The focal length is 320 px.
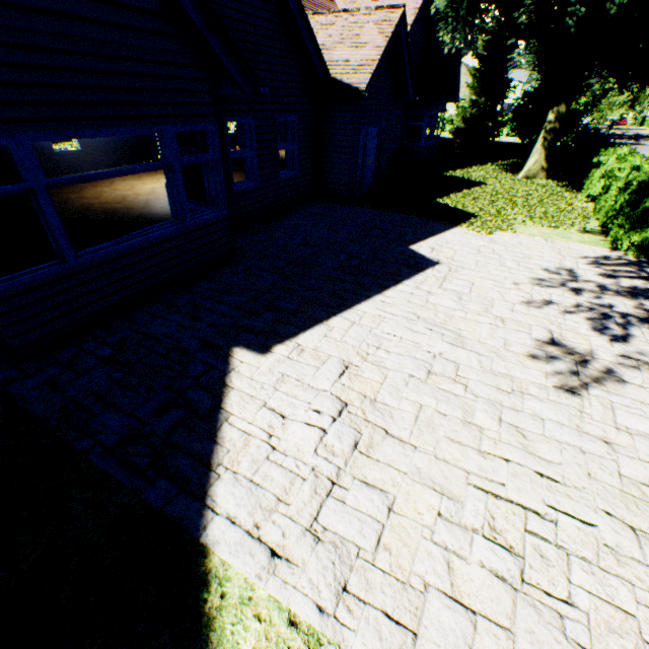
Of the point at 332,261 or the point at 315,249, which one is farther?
the point at 315,249

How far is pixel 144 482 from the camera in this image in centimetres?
303

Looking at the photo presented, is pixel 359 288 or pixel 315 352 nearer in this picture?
pixel 315 352

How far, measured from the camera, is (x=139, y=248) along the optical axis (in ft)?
17.5

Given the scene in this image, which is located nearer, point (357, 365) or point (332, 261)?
point (357, 365)

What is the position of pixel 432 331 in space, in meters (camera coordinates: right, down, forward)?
(1.72, 0.10, 5.16)

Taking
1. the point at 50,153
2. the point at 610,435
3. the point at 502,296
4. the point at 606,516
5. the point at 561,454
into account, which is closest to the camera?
the point at 606,516

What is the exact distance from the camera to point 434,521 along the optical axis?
2812 millimetres

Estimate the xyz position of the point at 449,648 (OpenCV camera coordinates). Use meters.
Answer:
(0.83, 2.16, 2.16)

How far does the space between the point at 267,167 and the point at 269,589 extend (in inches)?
369

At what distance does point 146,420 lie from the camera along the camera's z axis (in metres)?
3.60

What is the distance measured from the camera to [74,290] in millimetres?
4645

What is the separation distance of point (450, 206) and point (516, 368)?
8.45m

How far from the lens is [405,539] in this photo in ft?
8.82

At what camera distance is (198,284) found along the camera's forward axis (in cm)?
622

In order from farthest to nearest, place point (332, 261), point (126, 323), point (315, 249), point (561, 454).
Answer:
1. point (315, 249)
2. point (332, 261)
3. point (126, 323)
4. point (561, 454)

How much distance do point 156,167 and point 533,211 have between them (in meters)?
11.4

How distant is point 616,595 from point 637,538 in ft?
2.00

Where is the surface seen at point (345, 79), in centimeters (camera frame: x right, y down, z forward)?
(61, -719, 952)

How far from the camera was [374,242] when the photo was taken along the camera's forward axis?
8.30 m

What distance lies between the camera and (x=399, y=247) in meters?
8.06

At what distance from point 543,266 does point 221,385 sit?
7394 millimetres

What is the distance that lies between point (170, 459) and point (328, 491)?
1585 millimetres
